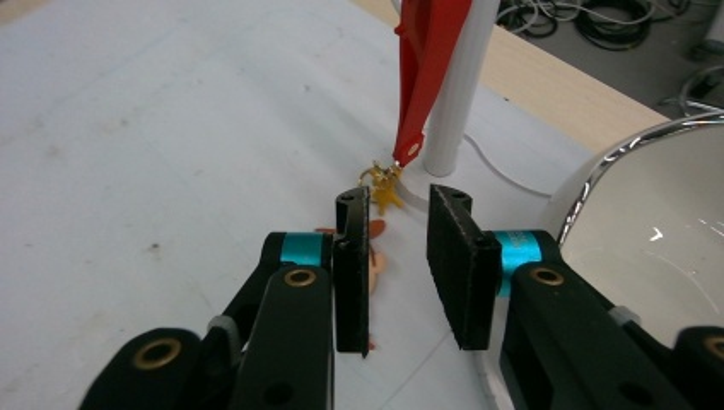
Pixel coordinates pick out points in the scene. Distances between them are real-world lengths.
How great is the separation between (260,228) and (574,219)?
175 millimetres

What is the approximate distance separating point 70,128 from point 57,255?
108 millimetres

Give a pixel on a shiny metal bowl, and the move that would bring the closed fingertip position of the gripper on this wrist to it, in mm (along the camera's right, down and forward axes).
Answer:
(615, 161), offset (89, -23, 30)

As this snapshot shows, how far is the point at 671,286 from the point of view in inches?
7.32

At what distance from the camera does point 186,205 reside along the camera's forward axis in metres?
0.248

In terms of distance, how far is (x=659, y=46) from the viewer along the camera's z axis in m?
1.089

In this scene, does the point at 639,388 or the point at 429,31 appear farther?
the point at 429,31

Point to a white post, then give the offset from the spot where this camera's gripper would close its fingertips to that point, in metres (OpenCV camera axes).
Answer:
[458,94], offset (0.036, -0.058, 0.060)

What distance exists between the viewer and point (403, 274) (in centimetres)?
21.7

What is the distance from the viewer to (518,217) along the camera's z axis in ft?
0.704

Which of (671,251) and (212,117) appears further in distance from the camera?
(212,117)

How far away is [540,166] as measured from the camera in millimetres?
238

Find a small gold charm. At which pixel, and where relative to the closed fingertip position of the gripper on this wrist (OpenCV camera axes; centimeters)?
[386,188], offset (0.7, -1.6, 11.6)

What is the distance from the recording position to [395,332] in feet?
0.669

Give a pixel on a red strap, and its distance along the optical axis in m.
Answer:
[427,69], 0.134 m

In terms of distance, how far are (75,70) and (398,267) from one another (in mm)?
323

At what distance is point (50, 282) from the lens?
232 mm

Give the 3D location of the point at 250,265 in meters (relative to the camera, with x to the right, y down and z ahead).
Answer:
(-0.068, 0.037, 0.226)

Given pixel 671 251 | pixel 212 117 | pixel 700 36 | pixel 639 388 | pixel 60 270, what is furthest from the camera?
pixel 700 36

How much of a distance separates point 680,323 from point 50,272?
35.9cm

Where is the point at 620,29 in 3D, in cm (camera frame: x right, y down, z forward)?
(79.1, -53.3, 112.4)
